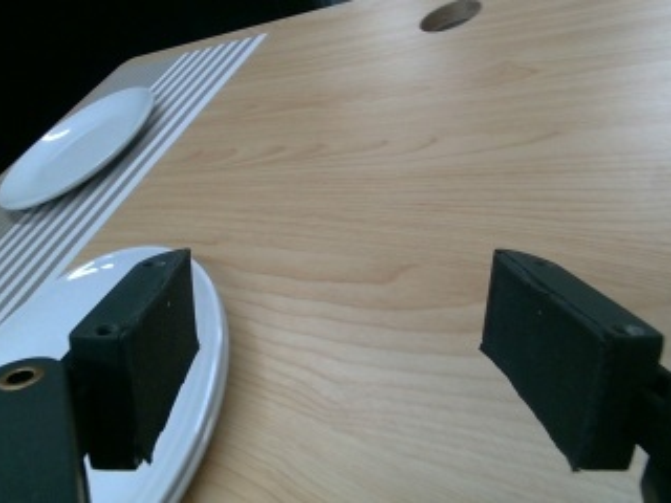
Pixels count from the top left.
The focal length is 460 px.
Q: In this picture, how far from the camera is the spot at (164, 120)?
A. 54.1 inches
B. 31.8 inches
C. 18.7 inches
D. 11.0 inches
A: C. 18.7 inches
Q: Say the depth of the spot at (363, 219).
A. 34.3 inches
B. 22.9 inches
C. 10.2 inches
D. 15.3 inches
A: C. 10.2 inches
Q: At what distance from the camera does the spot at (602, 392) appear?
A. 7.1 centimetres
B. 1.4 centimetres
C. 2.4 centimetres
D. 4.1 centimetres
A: A. 7.1 centimetres
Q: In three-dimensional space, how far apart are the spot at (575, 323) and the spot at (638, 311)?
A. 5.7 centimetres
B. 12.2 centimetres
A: B. 12.2 centimetres
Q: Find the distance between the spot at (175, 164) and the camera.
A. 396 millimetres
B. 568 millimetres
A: A. 396 millimetres
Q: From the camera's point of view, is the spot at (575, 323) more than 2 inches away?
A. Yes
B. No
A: A. Yes
